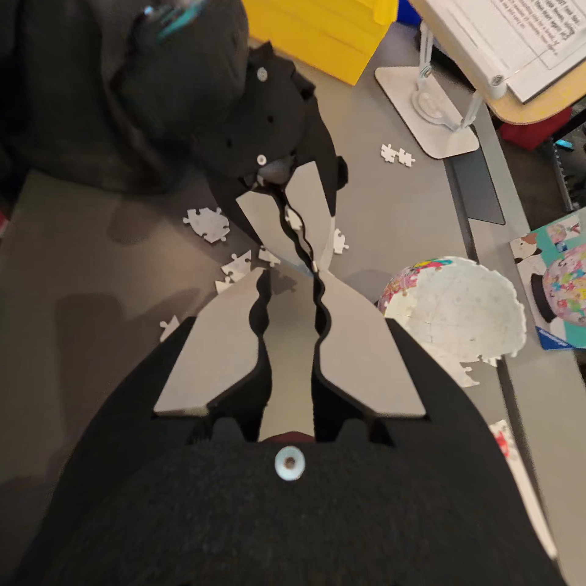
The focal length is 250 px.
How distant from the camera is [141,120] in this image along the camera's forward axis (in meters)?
0.085

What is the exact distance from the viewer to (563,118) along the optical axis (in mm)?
1751

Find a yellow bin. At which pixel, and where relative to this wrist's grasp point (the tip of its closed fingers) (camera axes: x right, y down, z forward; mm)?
(317, 34), offset (39, -399, 247)

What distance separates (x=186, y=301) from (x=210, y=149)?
15.1 cm

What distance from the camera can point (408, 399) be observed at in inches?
2.58

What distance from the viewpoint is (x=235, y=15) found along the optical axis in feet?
0.325

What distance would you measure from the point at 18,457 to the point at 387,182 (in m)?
0.520

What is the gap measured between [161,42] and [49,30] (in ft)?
0.668

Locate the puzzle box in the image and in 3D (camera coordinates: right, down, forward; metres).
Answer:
[564, 279], at (0.406, -0.021, 0.368)

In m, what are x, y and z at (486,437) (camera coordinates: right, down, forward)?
(0.045, 0.034, 0.058)

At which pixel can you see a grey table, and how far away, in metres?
[153,262], 0.257 metres

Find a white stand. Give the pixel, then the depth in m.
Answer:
(428, 107), 0.481 m

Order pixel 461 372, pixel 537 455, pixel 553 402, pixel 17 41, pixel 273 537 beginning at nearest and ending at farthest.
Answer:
pixel 273 537 → pixel 17 41 → pixel 461 372 → pixel 537 455 → pixel 553 402

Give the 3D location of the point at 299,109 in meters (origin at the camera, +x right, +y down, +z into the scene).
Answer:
(0.004, -0.108, 0.146)

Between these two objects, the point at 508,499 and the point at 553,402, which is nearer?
the point at 508,499

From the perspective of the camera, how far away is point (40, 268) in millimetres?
227

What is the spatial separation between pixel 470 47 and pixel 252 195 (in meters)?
0.401

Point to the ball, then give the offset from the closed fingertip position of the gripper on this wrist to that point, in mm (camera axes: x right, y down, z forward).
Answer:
(453, 314), offset (198, 36, 159)

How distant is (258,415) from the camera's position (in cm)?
23.8

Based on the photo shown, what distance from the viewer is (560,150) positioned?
2.180 metres

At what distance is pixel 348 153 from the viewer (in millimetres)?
395

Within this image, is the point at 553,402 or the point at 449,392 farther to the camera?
the point at 553,402
